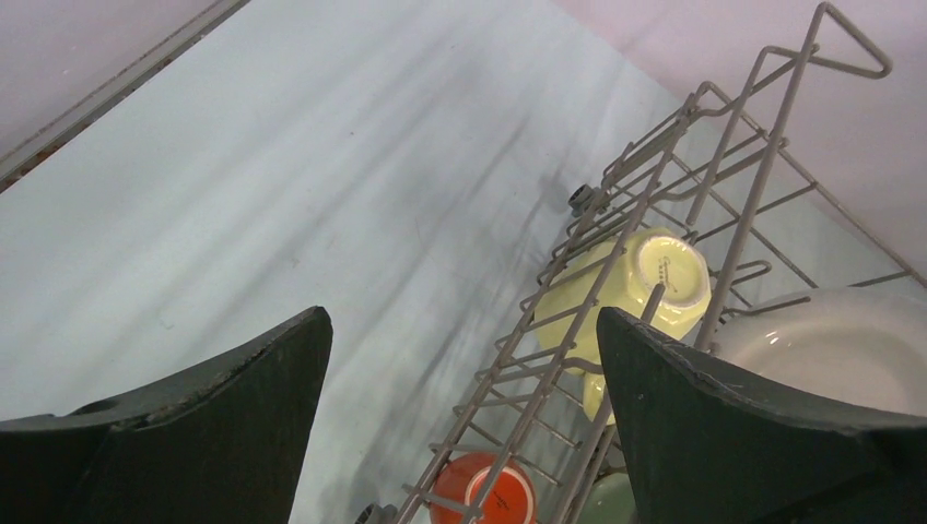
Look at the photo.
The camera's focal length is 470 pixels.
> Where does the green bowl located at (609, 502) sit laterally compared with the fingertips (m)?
0.111 metres to the right
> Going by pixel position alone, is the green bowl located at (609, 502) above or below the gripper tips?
below
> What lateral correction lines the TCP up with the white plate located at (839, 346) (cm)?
28.4 centimetres to the right
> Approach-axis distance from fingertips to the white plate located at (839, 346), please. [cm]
9.1 centimetres
